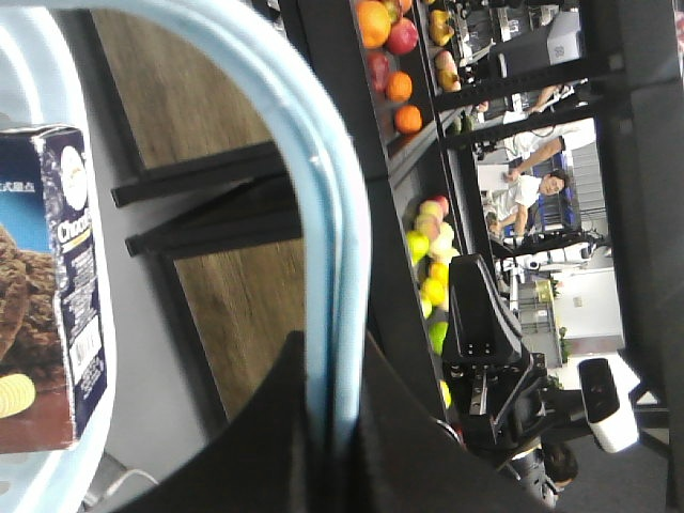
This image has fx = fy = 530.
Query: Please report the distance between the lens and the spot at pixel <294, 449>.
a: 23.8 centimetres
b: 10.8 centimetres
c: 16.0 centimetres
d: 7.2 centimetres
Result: d
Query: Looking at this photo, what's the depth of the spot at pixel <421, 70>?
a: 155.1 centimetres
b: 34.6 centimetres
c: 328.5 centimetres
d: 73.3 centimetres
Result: a
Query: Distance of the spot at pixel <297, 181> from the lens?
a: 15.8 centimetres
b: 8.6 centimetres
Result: b
